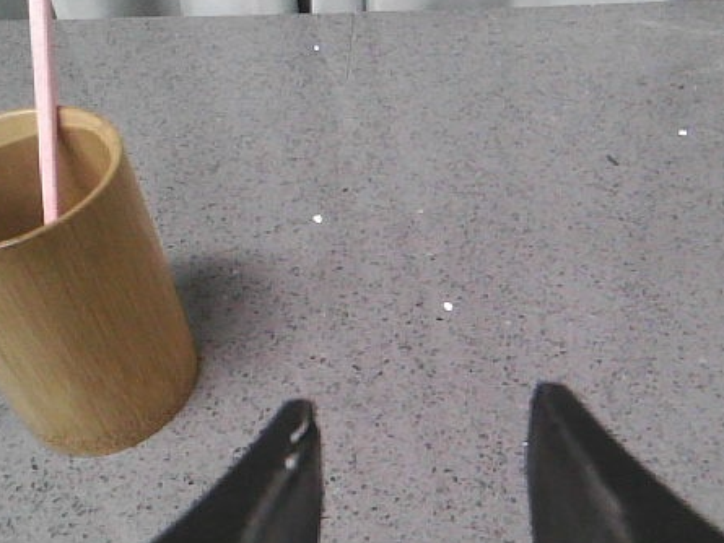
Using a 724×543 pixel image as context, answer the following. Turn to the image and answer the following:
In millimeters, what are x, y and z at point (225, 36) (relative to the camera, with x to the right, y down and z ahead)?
(-101, -175, 598)

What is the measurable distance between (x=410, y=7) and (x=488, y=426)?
0.38 m

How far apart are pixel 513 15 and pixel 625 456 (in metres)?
0.56

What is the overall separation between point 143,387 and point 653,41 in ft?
1.39

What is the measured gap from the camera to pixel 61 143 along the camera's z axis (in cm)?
32.4

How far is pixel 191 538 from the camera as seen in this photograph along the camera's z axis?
0.08m

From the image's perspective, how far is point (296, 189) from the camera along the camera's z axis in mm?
475

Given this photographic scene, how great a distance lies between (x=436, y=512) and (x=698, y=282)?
0.602 feet

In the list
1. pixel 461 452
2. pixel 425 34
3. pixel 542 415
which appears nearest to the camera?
pixel 542 415

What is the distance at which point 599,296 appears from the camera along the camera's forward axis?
1.312 feet

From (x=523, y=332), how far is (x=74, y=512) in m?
0.21

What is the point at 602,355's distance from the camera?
0.38 meters

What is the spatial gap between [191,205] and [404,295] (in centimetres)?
14.3

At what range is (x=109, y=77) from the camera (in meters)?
0.57

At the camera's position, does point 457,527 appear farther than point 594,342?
No

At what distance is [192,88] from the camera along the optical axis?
55.4cm

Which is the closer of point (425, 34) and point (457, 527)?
point (457, 527)

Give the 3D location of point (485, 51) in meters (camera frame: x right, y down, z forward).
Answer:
(0.088, -0.158, 0.563)

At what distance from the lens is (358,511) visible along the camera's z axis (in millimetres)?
333

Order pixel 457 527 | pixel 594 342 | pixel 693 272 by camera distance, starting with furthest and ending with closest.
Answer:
pixel 693 272, pixel 594 342, pixel 457 527

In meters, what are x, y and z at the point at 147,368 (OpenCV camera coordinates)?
(-0.087, 0.039, 0.339)

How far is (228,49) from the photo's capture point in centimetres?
58.6
